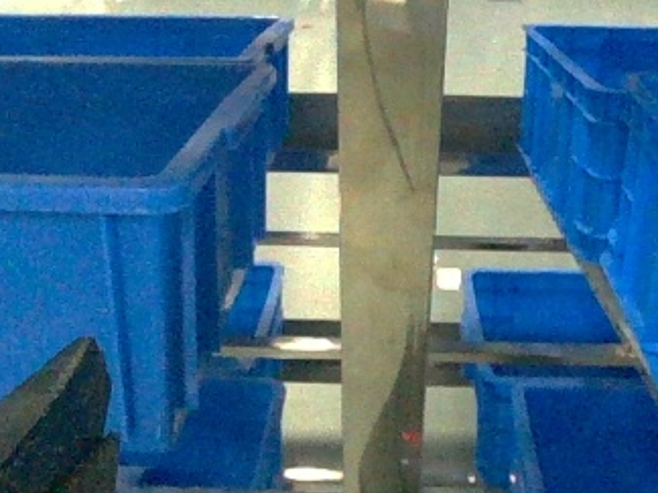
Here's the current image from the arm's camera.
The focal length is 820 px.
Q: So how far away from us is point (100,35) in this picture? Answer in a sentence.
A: The scene depth at point (100,35) is 103.4 cm.
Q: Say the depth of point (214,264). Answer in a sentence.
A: By my estimate, point (214,264) is 54.1 cm from the camera.
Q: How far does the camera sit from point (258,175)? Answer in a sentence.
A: The estimated depth of point (258,175) from the camera is 70.9 cm.
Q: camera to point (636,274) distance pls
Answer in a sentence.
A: Point (636,274) has a depth from the camera of 60.2 cm.
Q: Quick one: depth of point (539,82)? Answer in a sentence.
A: Relative to the camera, point (539,82) sits at a depth of 90.1 cm.
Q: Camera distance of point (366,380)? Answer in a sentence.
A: The picture puts point (366,380) at a depth of 36.6 cm.
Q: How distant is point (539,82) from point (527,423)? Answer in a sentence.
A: The real-world distance between point (527,423) and point (539,82) is approximately 37.9 cm.
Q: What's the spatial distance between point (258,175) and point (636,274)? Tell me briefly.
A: Straight-line distance, point (258,175) to point (636,274): 31.9 cm.
